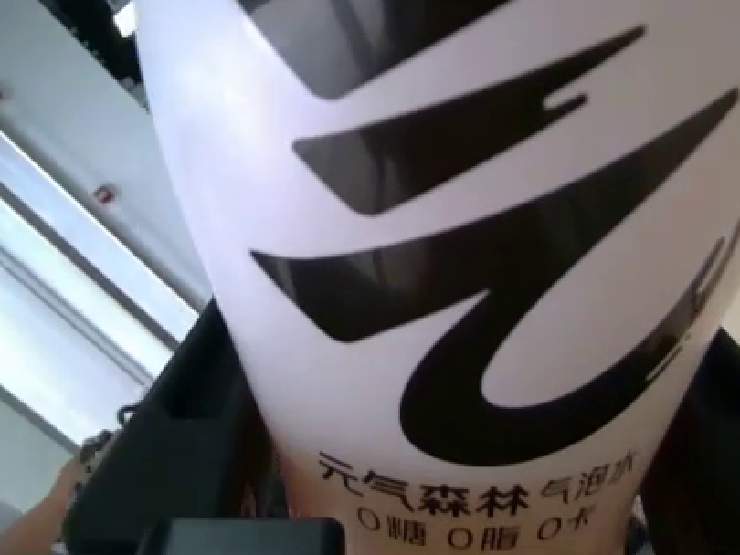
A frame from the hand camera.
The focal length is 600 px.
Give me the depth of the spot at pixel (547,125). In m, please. About 0.047 m
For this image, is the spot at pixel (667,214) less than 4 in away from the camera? Yes
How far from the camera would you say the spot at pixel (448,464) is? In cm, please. About 6.9 cm
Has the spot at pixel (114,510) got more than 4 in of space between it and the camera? No
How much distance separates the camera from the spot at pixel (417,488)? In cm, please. About 7.3 cm
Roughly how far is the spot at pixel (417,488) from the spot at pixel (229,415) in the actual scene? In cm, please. About 2.7 cm
